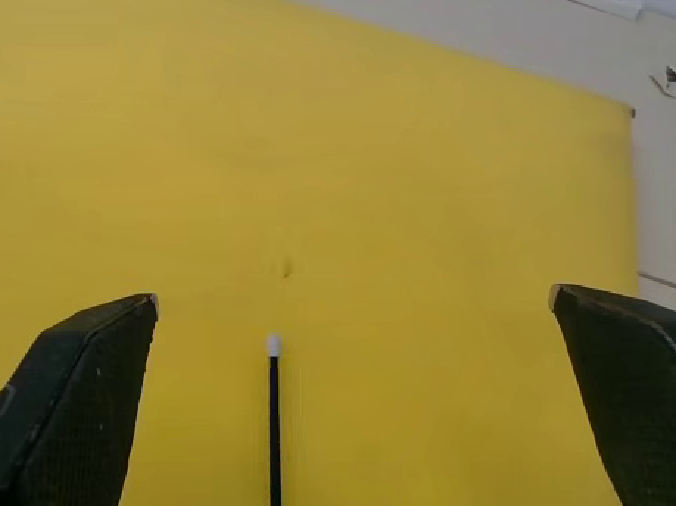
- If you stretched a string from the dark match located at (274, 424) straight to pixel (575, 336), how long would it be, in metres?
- Around 0.09 m
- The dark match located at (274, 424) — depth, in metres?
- Around 0.16 m
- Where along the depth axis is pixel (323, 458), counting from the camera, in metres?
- Around 0.16 m
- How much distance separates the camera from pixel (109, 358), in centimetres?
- Around 8 cm
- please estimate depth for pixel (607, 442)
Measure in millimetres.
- Around 87 mm
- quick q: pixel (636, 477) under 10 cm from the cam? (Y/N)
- Y
